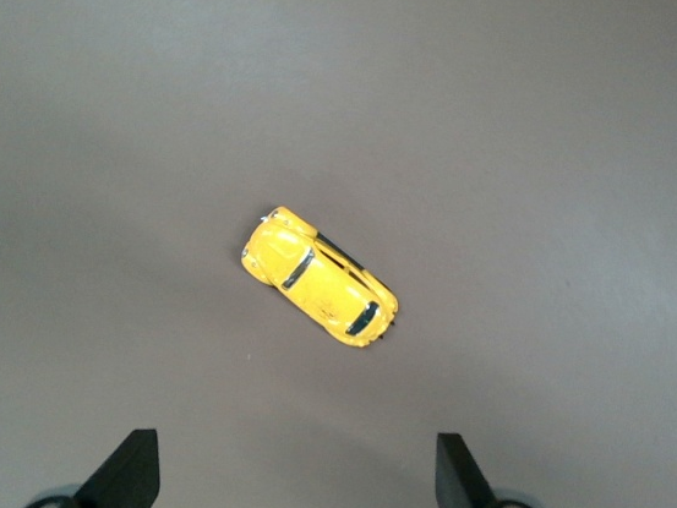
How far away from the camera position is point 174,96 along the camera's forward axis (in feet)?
1.01

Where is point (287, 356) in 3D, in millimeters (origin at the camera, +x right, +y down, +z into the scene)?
(-36, 71, 325)

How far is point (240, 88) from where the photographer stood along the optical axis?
30.7 cm

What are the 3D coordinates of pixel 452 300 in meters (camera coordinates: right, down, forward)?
(0.076, 0.031, 0.319)

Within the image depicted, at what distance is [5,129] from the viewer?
1.024 ft

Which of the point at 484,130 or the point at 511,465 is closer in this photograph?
the point at 484,130

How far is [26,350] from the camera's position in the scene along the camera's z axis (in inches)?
12.90

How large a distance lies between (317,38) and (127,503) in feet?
0.90

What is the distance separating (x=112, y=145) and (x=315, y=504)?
0.29 m

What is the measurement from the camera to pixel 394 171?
0.31 metres

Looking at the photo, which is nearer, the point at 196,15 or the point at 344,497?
the point at 196,15

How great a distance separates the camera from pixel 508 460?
12.95 inches

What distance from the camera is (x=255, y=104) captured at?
30.8 centimetres

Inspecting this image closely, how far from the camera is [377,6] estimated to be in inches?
11.83

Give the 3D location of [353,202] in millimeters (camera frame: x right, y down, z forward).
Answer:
(10, -34, 314)

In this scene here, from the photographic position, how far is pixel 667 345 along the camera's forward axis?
318mm

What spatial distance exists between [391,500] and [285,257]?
193 millimetres

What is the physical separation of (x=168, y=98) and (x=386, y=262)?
0.18m

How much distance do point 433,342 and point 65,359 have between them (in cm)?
25.8

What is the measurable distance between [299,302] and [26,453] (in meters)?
0.24

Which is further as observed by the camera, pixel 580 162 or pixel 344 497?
pixel 344 497
